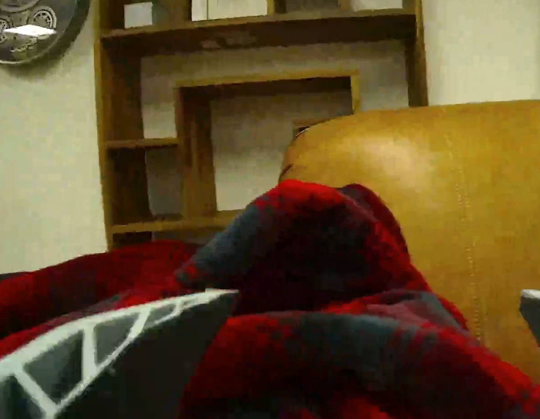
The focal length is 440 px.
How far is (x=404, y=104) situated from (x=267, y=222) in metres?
1.477

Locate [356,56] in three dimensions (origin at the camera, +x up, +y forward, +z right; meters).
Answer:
(0.579, 1.609, 0.311)

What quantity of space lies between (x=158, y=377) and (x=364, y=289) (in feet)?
0.734

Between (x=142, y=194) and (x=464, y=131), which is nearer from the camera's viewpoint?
(x=464, y=131)

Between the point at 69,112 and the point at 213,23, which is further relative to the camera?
the point at 69,112

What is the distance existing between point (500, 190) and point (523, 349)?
0.729 ft

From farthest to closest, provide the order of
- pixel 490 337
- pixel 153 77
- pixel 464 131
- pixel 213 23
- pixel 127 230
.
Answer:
pixel 153 77 → pixel 127 230 → pixel 213 23 → pixel 464 131 → pixel 490 337

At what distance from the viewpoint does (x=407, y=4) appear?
1.458 meters

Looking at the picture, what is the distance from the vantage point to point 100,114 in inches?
60.22

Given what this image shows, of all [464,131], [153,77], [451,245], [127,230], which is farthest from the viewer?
[153,77]

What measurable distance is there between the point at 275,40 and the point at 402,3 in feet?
1.703

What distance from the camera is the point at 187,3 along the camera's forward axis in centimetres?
167.2

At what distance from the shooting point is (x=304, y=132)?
0.781 metres

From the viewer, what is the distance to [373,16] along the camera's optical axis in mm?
1343

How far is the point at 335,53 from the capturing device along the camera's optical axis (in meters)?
1.624

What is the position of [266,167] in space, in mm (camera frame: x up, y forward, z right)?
(161, 1734, -24)

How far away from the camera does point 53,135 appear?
6.185 ft

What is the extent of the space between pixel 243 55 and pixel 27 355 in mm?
1736

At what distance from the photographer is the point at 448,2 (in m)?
1.536

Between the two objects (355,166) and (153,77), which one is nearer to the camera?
(355,166)

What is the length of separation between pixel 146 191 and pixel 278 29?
0.820 m

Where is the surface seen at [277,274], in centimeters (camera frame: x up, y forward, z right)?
(-4.3, 29.1, 0.3)

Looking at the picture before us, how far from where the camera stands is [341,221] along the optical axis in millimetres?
301
